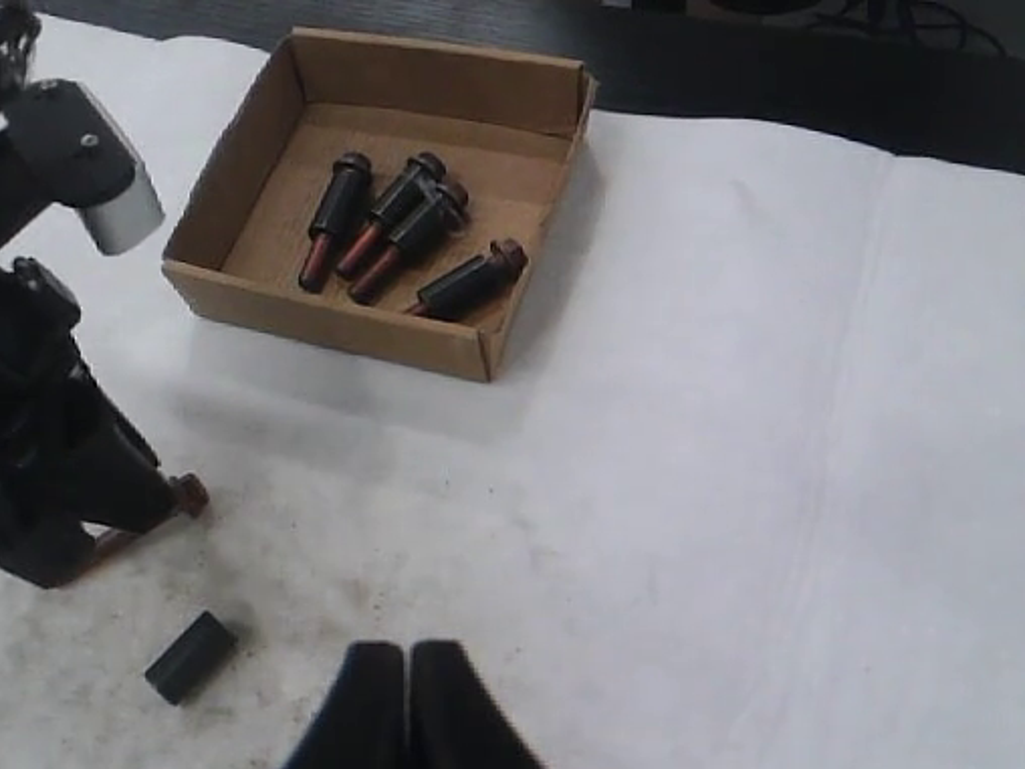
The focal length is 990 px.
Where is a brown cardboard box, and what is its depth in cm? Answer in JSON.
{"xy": [505, 116], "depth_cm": 48.4}
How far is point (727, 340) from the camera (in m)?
0.42
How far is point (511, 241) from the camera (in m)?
0.44
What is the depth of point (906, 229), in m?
0.43
